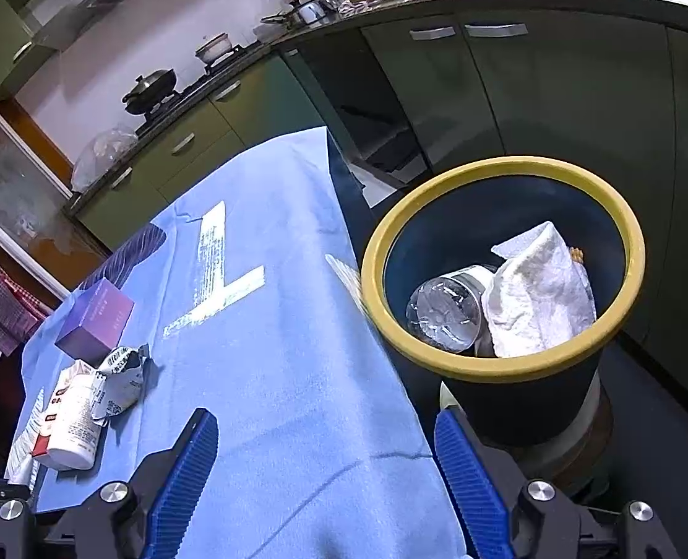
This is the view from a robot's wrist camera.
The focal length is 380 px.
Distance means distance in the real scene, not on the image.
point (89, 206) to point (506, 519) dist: 78.9 inches
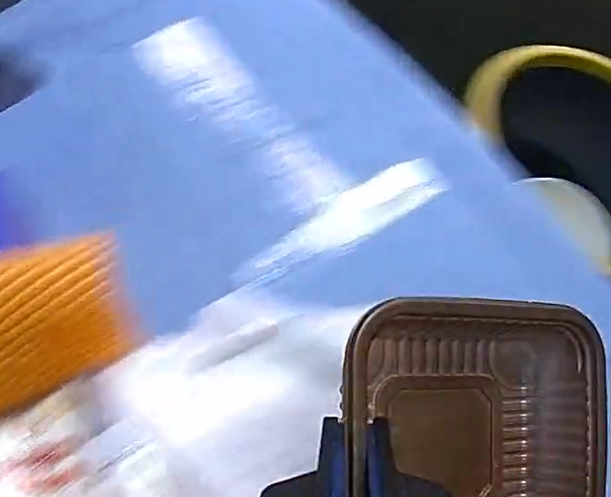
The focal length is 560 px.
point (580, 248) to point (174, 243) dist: 9.1 inches
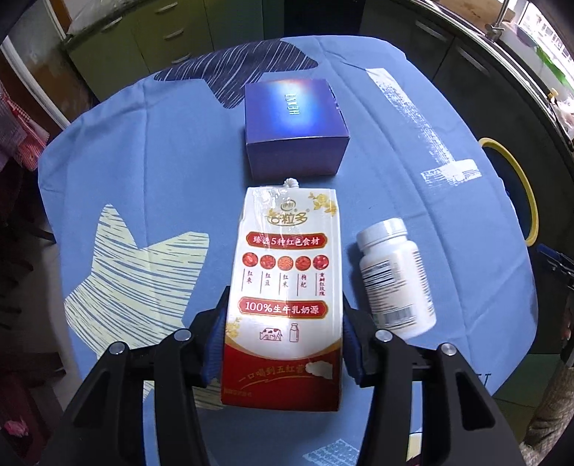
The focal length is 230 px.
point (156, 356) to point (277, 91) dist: 7.8 inches
